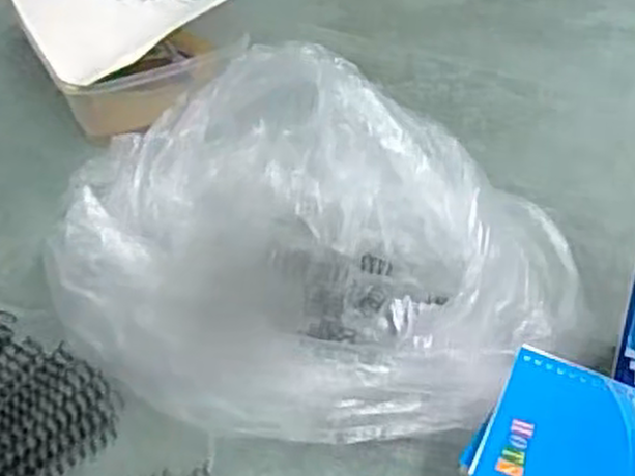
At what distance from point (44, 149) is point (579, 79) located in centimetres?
49.0

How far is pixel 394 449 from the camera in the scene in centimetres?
50.4

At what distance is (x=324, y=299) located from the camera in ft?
1.864

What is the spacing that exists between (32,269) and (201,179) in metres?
0.133

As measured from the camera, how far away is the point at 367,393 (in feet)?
1.472

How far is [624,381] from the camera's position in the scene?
42.8cm

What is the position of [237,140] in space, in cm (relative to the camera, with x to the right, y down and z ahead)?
(-5.5, -7.1, 58.5)

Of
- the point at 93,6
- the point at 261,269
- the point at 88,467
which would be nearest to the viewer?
the point at 88,467

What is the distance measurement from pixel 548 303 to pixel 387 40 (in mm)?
384

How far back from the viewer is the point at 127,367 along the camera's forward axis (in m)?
0.501

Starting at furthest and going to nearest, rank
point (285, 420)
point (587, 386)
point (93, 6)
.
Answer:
point (93, 6) > point (285, 420) > point (587, 386)

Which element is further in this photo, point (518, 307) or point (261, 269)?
point (261, 269)

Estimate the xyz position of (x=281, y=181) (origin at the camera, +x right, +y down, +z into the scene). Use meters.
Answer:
(-0.024, -0.041, 0.578)

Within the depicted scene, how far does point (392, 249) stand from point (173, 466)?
7.30 inches

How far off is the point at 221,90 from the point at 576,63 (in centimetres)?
39.1

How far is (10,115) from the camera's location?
0.730 metres

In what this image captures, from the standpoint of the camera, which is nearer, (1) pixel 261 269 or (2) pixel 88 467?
(2) pixel 88 467

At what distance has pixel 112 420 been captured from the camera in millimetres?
528

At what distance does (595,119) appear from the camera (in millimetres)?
704

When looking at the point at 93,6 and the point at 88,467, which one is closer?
the point at 88,467

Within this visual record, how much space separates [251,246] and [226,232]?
20mm

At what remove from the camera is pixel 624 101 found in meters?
0.722

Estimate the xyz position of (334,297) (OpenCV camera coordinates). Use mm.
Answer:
(13, 39, 569)
